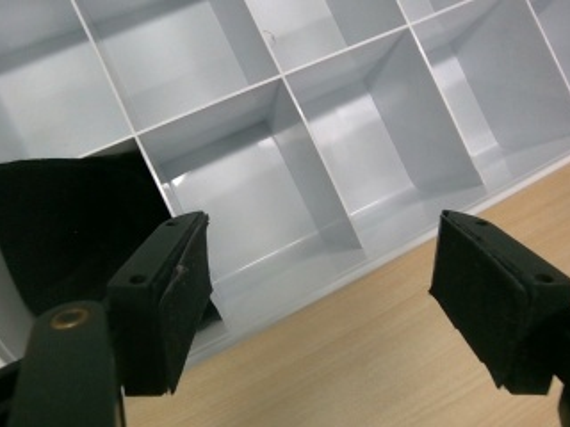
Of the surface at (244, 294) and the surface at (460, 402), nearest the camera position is the surface at (244, 294).
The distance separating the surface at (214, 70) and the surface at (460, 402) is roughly 23.1 cm.
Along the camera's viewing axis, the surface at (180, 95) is 20.1 cm out.
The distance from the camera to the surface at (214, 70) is 20.5 cm.
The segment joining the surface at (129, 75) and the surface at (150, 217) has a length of 8.6 cm.
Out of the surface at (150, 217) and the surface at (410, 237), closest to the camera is the surface at (410, 237).
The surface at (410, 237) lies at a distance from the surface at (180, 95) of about 13.6 cm.
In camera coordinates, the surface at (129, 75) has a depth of 19.7 cm.
